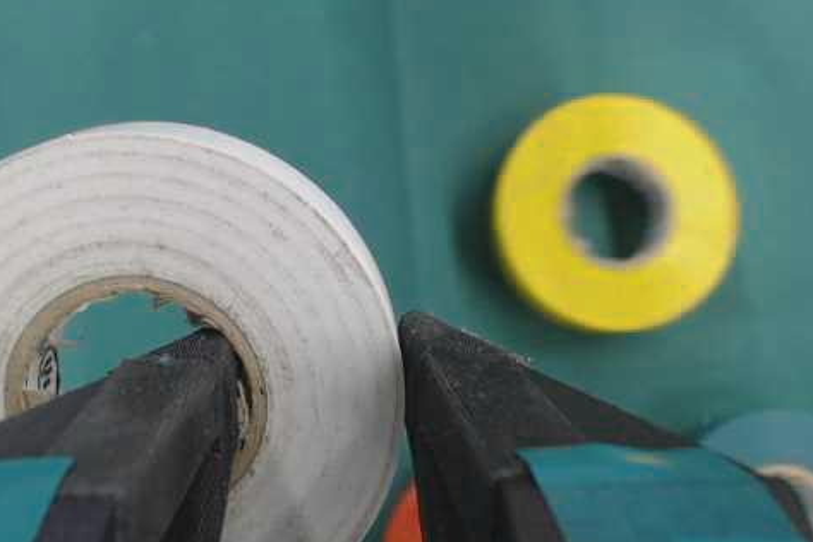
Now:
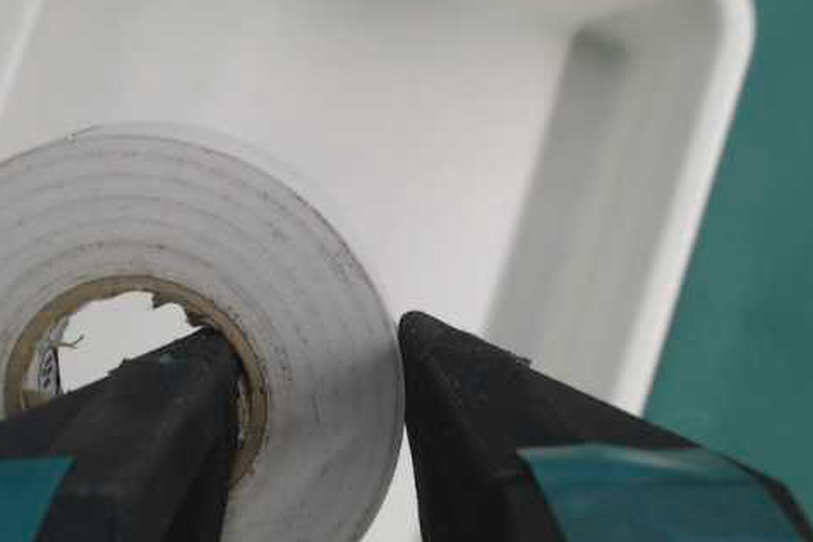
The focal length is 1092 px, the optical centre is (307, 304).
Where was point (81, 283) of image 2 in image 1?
moved
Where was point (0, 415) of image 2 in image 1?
moved
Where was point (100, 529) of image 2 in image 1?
on the gripper
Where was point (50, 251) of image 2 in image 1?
moved
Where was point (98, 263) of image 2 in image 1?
moved
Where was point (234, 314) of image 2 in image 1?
moved
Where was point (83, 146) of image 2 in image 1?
moved
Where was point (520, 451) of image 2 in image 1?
on the gripper
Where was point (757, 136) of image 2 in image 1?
hidden
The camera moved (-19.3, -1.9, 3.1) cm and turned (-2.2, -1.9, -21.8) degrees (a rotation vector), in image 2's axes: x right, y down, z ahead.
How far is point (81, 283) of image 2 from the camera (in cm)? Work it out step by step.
Match in image 1: it moved, so can't triangulate
Estimated depth ≈ 14.3 cm
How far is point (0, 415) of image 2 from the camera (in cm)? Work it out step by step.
Match in image 1: it moved, so can't triangulate
Estimated depth ≈ 14.6 cm
